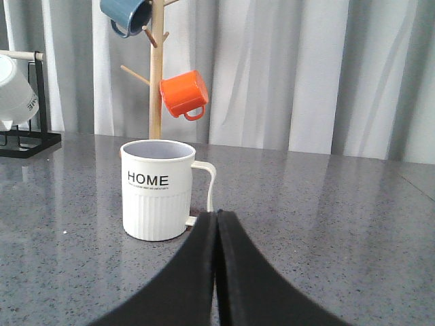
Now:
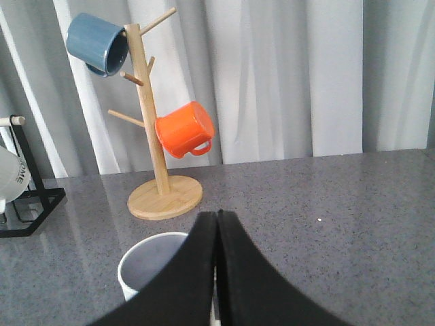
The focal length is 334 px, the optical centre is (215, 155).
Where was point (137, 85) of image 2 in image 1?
[152, 46]
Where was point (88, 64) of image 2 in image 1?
[113, 22]
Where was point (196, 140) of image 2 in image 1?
[192, 104]
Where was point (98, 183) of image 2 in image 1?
[91, 138]
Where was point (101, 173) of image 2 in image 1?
[96, 133]
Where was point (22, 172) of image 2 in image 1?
[33, 102]
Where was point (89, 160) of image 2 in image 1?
[86, 121]
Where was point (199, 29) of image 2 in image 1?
[210, 20]
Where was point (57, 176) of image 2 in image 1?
[54, 129]
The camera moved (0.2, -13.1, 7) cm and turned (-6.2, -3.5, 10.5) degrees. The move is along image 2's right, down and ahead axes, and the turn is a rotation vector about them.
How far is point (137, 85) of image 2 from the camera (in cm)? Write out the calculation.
Same point in image 1: (152, 46)
Lens distortion: small
Without the rotation = (152, 46) rotated by (6.2, 3.5, -10.5) degrees = (148, 18)
Parallax in y = 18 - 85 = -67 px
Pixels from centre = 18 - 155 = -137 px
Depth = (focal length · move down - pixels from centre · move ahead) / parallax = (334 · (-13.1) - (-137) · 7) / (-67) = (-4375.4 - (-959)) / (-67) = -3416.4 / (-67) = 51.0 cm
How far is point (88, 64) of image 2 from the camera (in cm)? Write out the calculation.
Same point in image 1: (113, 22)
Lens distortion: small
Without the rotation = (113, 22) rotated by (6.2, 3.5, -10.5) degrees = (104, 1)
Parallax in y = 1 - 64 = -63 px
Pixels from centre = 1 - 155 = -154 px
Depth = (focal length · move down - pixels from centre · move ahead) / parallax = (334 · (-13.1) - (-154) · 7) / (-63) = (-4375.4 - (-1078)) / (-63) = -3297.4 / (-63) = 52.3 cm
